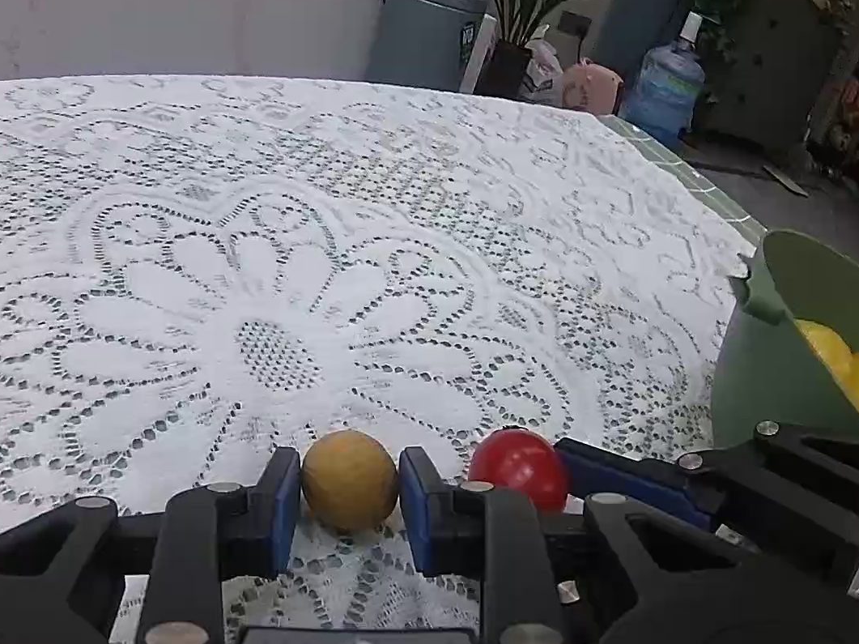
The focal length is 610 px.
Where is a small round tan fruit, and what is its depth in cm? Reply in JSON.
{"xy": [346, 478], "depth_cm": 15.0}
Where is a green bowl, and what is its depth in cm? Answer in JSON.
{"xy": [773, 376], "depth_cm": 16.9}
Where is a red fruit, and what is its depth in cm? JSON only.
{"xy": [516, 459], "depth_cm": 16.4}
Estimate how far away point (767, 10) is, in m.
1.980
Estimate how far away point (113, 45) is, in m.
1.240
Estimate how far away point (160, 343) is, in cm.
20.4
